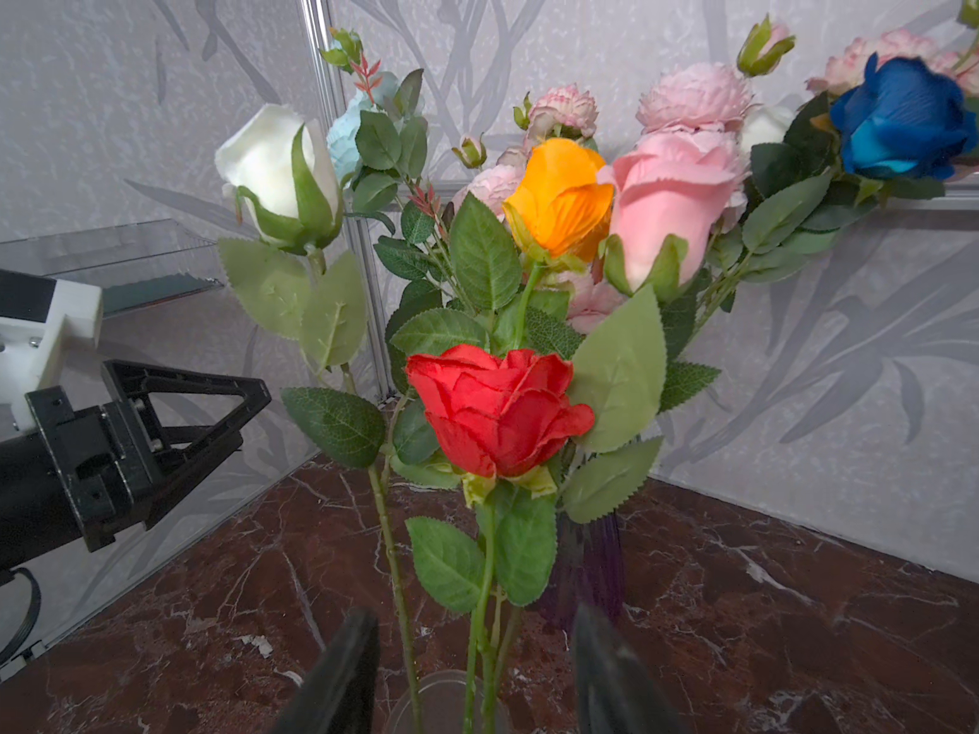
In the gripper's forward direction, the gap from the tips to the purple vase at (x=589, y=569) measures 9.2 inches.
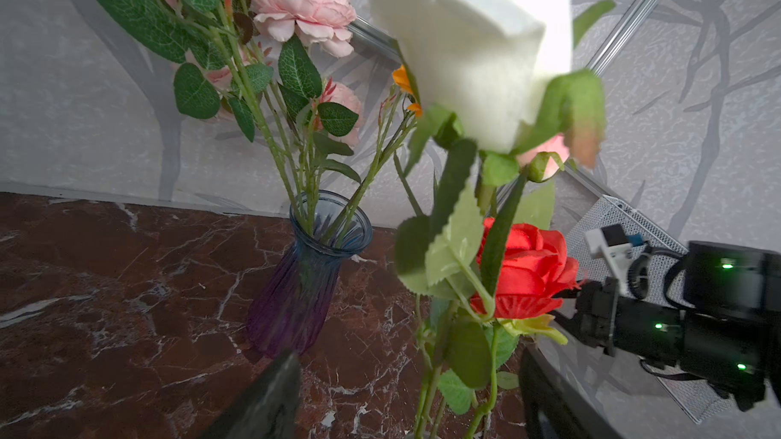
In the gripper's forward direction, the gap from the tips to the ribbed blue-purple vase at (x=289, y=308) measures 8.1 inches.
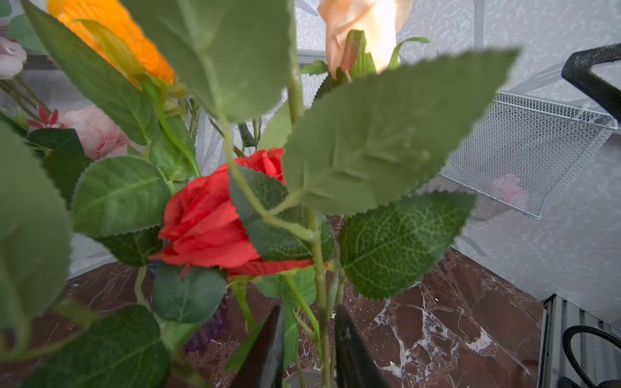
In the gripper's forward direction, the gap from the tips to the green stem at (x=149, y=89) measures 3.0 inches.
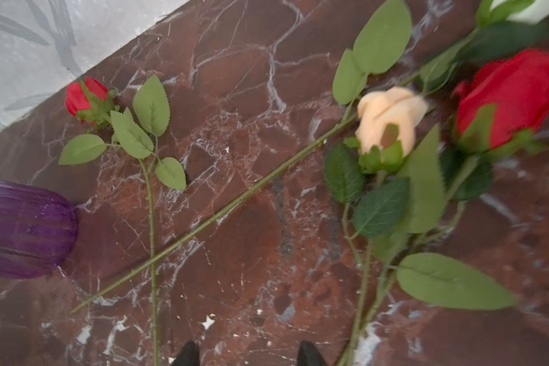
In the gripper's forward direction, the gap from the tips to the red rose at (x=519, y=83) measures 4.3 inches.
